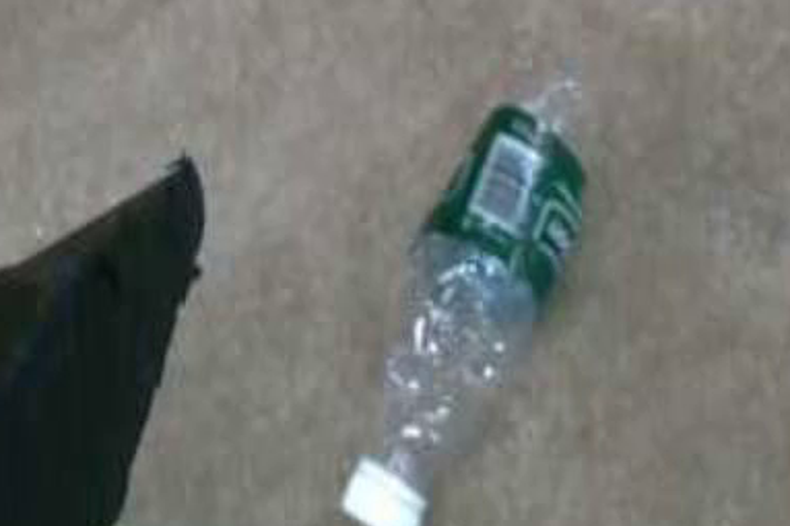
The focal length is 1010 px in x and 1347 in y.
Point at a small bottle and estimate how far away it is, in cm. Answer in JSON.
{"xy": [494, 244], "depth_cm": 39.7}
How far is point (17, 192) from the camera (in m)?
0.54
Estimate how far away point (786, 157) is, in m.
0.45
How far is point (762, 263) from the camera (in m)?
0.42
